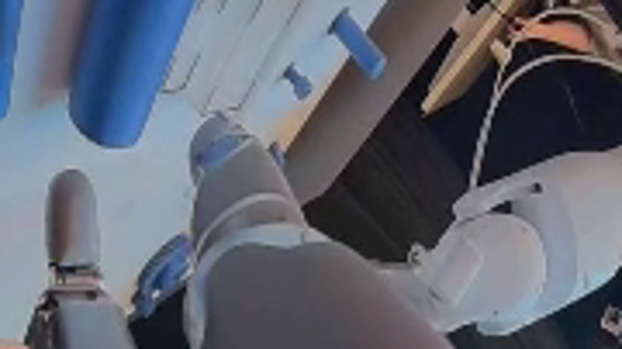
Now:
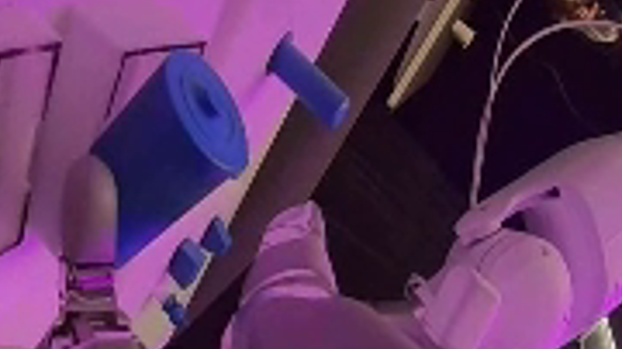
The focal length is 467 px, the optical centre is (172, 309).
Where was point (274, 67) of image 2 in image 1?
[334, 30]
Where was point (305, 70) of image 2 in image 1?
[358, 36]
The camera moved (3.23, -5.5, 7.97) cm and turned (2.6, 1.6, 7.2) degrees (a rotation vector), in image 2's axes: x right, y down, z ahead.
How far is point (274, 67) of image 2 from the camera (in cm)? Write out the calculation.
Same point in image 1: (334, 30)
Lens distortion: too large to triangulate
Estimated depth: about 21.5 cm
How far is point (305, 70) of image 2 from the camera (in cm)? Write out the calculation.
Same point in image 1: (358, 36)
Lens distortion: too large to triangulate
Estimated depth: about 20.6 cm
